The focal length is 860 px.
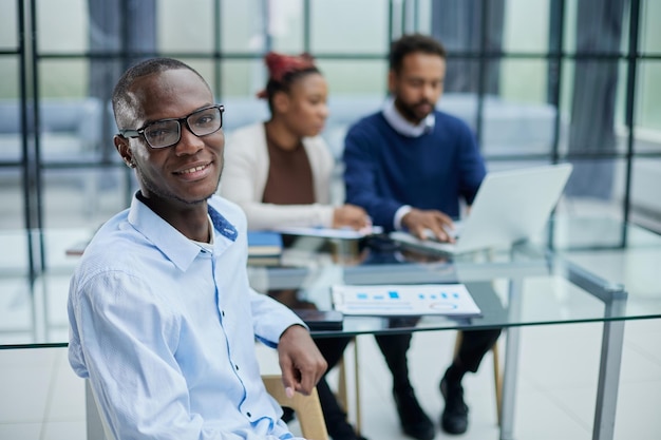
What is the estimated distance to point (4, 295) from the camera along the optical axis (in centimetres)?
202

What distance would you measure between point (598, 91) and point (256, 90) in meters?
1.91

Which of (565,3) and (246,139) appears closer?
(246,139)

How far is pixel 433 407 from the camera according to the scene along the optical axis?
2949 mm

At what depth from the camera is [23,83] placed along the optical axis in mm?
3906

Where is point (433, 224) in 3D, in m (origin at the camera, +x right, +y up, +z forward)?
(0.29, -0.01, 2.45)

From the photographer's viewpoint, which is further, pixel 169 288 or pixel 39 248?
pixel 39 248

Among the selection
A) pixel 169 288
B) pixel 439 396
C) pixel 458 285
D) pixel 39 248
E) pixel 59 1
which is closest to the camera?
pixel 169 288

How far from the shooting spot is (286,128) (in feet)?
9.47

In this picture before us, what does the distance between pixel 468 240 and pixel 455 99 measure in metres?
2.22

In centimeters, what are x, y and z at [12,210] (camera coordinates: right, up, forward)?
(-165, 5, 445)

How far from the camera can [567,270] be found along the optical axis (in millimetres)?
2291

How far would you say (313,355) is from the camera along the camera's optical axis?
1642mm

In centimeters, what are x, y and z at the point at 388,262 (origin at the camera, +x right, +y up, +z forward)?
(15, -11, 229)

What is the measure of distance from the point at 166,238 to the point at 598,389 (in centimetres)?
123

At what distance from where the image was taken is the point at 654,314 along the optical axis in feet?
6.36

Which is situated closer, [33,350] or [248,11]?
[33,350]

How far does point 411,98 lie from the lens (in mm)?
2875

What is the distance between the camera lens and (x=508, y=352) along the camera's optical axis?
2707 mm

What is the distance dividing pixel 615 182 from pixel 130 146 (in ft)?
12.7

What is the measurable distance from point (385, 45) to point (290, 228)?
6.40 ft

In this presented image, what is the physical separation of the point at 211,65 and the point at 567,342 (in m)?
2.10

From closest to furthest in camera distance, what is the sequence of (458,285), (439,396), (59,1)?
(458,285) → (439,396) → (59,1)
